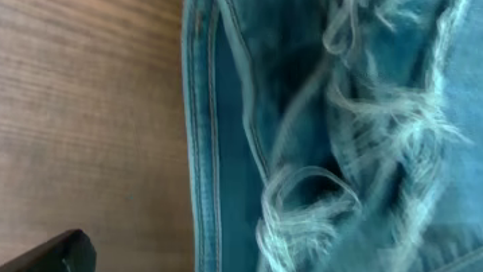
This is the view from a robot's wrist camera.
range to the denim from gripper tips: 3.8 inches
